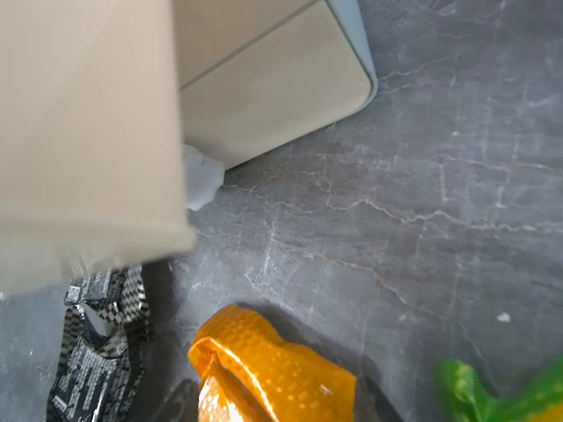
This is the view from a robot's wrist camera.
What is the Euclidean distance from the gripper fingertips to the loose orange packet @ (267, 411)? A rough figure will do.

21 millimeters.

